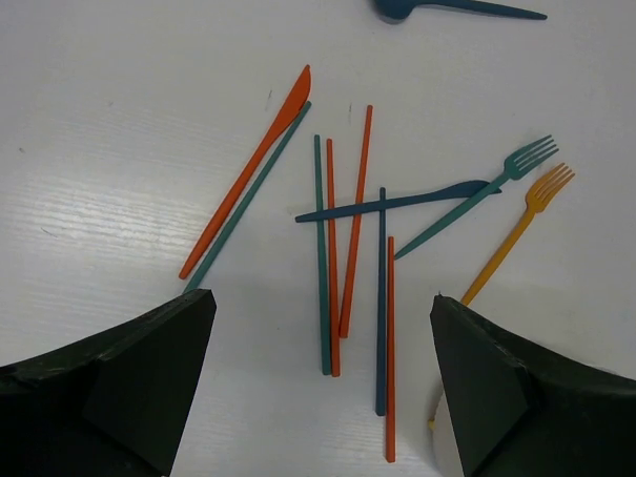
How far do the fingertips need to slide left or right to match up with the dark teal chopstick @ 382,336? Answer: Right: 1.7 inches.
so is the thin orange plastic chopstick @ 349,286 left of the tool tip or what Answer: No.
Can you tell how far the thin orange plastic chopstick @ 349,286 is from the camera? Answer: 12.9 inches.
Along the approach vector, what's the offset from the TCP to the dark teal chopstick @ 382,336? Answer: 3.2 inches.
